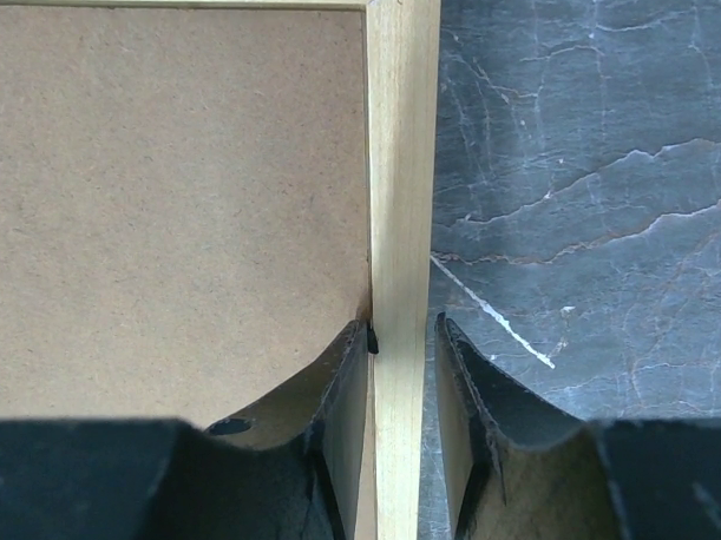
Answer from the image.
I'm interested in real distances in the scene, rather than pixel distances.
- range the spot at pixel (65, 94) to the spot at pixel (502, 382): 124 millimetres
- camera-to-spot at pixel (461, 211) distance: 141 millimetres
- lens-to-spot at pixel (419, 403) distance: 175 millimetres
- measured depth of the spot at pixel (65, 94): 132 millimetres
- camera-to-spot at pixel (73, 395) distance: 183 millimetres
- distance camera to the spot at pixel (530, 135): 129 millimetres
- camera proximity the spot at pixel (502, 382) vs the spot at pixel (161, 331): the spot at pixel (502, 382)
